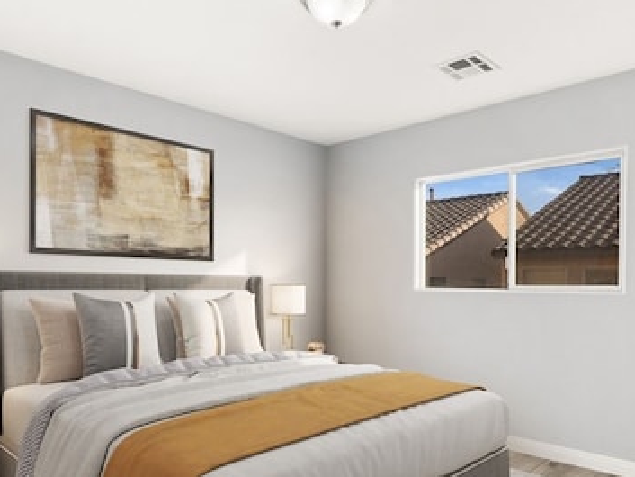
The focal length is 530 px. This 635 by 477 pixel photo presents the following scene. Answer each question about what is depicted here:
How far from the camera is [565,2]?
2694 mm

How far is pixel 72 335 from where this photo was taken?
3.08 meters

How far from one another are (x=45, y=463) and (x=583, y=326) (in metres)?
3.28

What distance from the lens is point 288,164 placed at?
16.7ft

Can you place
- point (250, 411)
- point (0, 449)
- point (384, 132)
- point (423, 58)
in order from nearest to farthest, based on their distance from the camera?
point (250, 411) → point (0, 449) → point (423, 58) → point (384, 132)

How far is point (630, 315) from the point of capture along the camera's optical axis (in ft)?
11.0

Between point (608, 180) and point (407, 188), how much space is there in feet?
5.29

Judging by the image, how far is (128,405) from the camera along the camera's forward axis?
222cm

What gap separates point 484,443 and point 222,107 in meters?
3.15

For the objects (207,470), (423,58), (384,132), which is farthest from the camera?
(384,132)

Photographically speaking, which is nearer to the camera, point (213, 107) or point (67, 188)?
point (67, 188)

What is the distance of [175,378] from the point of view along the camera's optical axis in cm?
283

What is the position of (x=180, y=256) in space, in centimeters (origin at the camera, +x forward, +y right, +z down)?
(415, -105, 15)

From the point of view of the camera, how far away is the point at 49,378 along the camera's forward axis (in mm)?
2979

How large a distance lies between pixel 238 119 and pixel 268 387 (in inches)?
108

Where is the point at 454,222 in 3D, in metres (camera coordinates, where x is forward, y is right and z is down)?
(4.53, 1.17, -0.12)

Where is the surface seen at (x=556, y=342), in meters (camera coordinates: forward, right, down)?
(3.67, 1.70, 0.75)

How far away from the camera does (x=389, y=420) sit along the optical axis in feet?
7.32

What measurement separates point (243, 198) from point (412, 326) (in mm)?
1839

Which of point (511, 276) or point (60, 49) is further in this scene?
point (511, 276)

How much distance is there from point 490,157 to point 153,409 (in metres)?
3.14

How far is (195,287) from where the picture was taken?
13.5ft

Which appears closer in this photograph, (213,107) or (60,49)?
(60,49)
